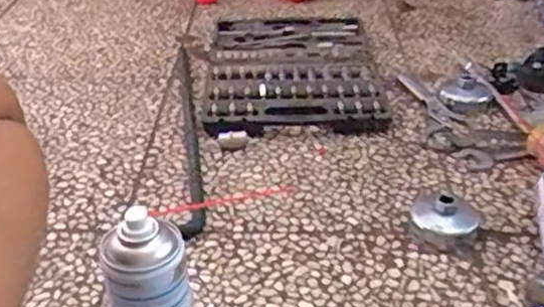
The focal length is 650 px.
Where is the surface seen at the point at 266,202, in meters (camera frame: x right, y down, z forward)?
(-0.006, 0.059, 0.785)

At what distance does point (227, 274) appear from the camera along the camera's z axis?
685 millimetres

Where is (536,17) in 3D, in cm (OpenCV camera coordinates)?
(50.0, -25.7, 124.7)

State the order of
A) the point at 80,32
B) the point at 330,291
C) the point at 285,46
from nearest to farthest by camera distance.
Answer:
the point at 330,291, the point at 285,46, the point at 80,32

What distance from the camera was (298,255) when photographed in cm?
71.2

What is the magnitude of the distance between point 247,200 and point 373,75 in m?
0.326

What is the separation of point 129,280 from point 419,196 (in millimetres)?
419

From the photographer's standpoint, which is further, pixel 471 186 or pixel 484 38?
pixel 484 38

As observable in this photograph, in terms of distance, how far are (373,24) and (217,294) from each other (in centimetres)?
73.2

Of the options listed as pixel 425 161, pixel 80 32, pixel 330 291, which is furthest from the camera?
pixel 80 32

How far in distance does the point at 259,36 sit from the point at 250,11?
0.480 ft

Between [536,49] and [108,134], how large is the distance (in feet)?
2.351

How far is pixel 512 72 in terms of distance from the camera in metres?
1.008

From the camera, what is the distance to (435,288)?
0.670 meters

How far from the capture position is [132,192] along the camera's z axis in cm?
79.8

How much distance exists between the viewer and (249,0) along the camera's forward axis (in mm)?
1301

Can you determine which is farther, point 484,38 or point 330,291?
point 484,38

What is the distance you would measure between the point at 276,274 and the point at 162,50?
571 millimetres

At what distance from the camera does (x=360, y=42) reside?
42.70 inches

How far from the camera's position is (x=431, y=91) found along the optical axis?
3.200 feet

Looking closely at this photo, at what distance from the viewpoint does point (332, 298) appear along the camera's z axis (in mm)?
657

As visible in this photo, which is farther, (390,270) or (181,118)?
(181,118)

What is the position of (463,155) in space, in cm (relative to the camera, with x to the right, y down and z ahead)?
(24.9, 0.3, 85.6)
